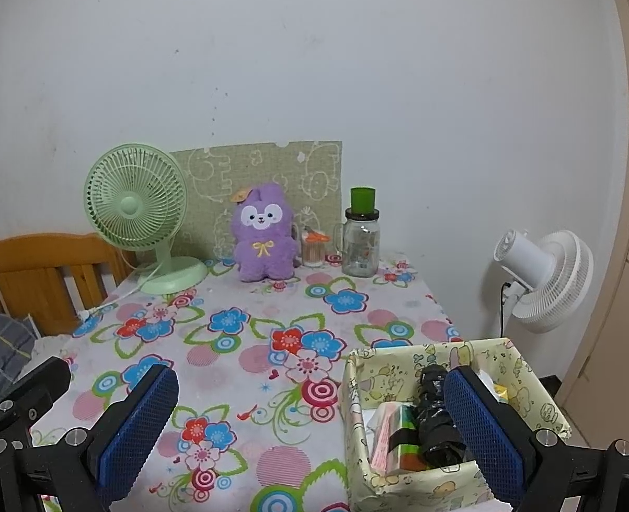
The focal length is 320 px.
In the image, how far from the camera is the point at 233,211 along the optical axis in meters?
0.789

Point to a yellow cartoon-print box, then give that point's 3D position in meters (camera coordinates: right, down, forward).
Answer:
(418, 488), at (0.075, 0.163, 0.176)

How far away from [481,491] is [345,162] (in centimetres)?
70.9

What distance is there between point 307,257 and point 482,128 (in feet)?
1.902

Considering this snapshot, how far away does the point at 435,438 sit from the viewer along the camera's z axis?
223 mm

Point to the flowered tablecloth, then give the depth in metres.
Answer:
[235, 352], 0.472 metres

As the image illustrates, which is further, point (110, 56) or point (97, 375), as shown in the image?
point (110, 56)

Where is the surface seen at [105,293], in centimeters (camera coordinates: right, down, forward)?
(-64.2, 10.6, 83.7)

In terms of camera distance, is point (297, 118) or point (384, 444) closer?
point (384, 444)

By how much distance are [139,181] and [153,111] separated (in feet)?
0.916

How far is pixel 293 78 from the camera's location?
673 mm

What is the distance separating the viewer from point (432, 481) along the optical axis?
17.7 cm

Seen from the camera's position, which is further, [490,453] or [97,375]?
[97,375]

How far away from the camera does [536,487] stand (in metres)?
0.044

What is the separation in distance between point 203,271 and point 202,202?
179 mm

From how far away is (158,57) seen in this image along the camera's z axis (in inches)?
24.35

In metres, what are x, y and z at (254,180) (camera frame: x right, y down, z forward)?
(-0.145, -0.183, 0.761)

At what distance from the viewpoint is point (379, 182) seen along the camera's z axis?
2.549 ft

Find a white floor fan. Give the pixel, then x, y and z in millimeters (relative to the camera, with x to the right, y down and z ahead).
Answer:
(547, 279), at (596, 49, 665)

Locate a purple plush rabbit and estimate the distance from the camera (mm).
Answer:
(263, 241), 681 mm

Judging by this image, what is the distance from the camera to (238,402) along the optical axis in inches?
14.74
